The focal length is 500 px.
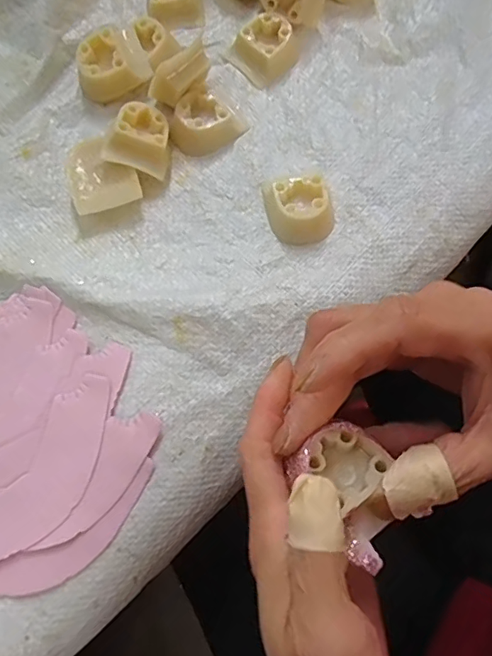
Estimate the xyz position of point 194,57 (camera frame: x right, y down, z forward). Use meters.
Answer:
(-0.031, -0.161, 0.301)

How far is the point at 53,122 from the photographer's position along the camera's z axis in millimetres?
321

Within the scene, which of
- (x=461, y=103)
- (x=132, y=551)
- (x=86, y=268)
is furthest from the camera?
(x=461, y=103)

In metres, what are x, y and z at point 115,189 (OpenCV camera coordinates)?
(-0.076, -0.081, 0.294)

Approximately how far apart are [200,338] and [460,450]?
0.147 meters

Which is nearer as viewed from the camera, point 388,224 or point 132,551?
point 132,551

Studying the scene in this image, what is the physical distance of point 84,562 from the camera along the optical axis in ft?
0.811

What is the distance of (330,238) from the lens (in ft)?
0.977

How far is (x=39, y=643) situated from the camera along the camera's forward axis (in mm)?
242

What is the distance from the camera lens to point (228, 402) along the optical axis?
27.1 cm

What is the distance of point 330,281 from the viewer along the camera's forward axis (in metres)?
0.286

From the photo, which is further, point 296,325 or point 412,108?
point 412,108

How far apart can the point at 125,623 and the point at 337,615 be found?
0.885 metres

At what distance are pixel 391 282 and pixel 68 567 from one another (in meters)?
0.227

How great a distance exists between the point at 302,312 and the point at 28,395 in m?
0.154

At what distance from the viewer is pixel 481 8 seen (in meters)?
0.328

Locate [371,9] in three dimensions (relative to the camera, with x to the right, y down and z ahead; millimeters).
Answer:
(86, -219, 347)

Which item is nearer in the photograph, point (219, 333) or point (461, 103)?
point (219, 333)

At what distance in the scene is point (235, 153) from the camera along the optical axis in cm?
31.7

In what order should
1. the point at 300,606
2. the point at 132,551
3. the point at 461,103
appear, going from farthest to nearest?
the point at 461,103 → the point at 132,551 → the point at 300,606

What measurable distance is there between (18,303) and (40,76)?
0.159 m

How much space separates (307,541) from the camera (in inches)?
6.58

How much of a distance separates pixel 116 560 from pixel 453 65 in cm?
35.7
